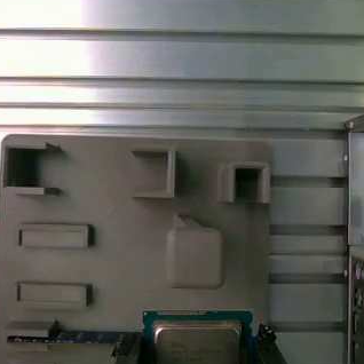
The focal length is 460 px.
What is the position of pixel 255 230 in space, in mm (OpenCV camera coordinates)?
(60, 40, 371)

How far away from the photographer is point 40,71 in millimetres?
373

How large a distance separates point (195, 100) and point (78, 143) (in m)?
0.102

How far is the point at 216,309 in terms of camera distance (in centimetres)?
36.8

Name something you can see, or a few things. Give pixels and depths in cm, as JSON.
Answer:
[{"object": "grey block", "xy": [102, 273], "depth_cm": 36.4}]

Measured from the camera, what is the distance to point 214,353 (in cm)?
15.2

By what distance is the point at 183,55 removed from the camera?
0.377m

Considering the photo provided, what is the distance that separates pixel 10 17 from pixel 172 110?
0.156m

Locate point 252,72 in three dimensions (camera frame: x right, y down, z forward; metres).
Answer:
(0.059, -0.091, 0.379)

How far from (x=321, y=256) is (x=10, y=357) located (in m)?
0.266

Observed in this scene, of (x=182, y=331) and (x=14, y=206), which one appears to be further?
(x=14, y=206)

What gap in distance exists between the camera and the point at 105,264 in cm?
36.4

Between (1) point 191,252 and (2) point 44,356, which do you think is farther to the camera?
(2) point 44,356

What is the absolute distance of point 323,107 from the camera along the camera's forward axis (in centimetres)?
38.1

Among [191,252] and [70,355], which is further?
[70,355]

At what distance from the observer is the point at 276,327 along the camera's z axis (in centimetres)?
37.7

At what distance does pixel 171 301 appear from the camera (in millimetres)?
367

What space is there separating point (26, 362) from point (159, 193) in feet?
0.580
